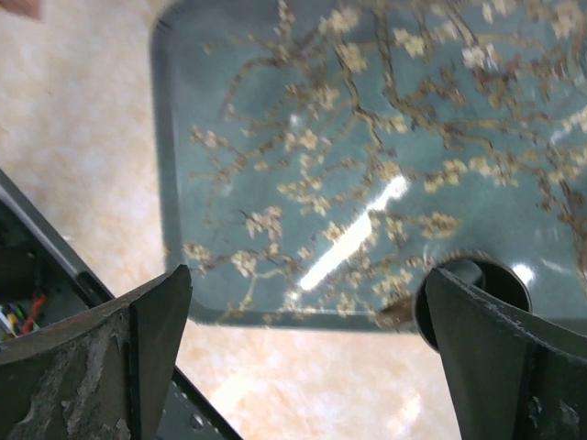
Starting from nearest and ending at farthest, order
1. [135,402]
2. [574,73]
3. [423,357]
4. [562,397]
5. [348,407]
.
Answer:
[562,397] → [135,402] → [574,73] → [423,357] → [348,407]

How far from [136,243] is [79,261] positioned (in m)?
0.086

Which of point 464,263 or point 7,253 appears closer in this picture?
point 464,263

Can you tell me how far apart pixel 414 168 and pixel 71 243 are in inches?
15.01

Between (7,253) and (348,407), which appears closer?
(348,407)

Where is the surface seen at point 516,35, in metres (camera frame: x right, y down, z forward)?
(0.168, -0.139, 0.285)

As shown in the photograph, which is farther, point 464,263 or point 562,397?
point 464,263

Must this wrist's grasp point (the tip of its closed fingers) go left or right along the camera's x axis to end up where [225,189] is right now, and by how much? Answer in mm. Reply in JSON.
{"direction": "left", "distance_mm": 70}

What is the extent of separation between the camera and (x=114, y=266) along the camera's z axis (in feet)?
1.441

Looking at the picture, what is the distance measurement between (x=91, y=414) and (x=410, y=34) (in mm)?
325

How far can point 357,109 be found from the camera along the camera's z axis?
0.330 metres

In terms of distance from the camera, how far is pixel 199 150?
0.387 meters

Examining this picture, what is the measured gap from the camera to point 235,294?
384mm

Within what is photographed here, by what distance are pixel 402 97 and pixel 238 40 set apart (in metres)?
0.161

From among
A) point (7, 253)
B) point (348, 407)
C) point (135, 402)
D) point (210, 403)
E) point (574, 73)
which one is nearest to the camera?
point (135, 402)

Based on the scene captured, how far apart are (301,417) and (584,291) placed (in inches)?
10.44

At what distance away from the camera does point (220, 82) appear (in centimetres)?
37.5

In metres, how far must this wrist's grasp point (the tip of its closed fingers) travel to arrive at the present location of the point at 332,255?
0.199

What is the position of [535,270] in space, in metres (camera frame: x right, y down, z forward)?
(0.185, 0.039, 0.290)

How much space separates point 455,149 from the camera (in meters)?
0.304

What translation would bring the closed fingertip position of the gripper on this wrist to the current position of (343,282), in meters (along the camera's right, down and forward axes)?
(0.038, 0.033, 0.195)

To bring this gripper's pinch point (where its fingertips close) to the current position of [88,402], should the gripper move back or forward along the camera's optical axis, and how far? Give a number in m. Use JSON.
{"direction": "back", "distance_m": 0.064}

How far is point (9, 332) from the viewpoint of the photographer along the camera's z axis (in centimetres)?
49.4

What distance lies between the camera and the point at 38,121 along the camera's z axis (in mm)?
465

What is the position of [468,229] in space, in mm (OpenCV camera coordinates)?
(138, 8, 305)

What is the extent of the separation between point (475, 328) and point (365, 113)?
25.4 centimetres

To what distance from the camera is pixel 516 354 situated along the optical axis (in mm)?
81
